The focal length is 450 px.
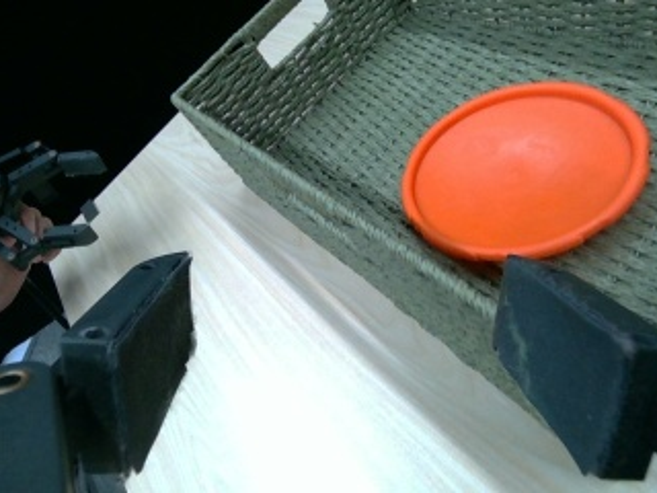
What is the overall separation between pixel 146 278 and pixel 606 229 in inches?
11.08

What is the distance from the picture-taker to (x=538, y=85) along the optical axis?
32.7 centimetres

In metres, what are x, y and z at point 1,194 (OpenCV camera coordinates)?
(-0.300, -0.048, 0.387)

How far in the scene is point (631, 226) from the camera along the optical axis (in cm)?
27.3

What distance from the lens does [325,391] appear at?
0.31 meters

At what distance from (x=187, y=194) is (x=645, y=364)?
1.610 feet

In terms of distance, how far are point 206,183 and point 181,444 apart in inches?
10.87

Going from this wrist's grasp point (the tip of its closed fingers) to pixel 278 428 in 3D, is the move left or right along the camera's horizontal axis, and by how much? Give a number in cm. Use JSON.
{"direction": "left", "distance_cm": 3.7}

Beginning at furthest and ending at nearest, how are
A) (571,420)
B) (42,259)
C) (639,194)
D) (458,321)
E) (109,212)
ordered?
(109,212) → (42,259) → (639,194) → (458,321) → (571,420)

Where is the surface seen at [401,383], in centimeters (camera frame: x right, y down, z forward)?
(4.6, 8.7, 28.8)

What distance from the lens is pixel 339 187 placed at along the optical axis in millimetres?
394

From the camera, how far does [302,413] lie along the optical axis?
0.31 metres

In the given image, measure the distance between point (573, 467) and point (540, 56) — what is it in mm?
301

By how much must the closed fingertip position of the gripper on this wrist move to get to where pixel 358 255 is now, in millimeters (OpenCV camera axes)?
(16, -1, 161)

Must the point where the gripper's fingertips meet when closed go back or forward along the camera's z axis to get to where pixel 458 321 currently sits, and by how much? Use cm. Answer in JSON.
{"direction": "forward", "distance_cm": 9.4}

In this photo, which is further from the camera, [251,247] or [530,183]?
[251,247]

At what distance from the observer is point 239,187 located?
1.530 ft

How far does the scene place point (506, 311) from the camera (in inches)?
3.86

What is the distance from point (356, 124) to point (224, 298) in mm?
205

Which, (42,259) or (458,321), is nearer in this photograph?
(458,321)

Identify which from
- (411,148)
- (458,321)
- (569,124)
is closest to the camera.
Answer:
(458,321)

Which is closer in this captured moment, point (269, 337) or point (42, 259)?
point (269, 337)

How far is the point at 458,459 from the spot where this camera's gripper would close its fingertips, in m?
0.19

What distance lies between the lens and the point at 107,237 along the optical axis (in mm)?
537

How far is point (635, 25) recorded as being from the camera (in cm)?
32.3

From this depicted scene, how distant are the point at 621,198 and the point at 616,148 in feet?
0.15

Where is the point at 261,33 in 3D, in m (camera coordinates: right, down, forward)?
(-0.059, -0.188, 0.390)
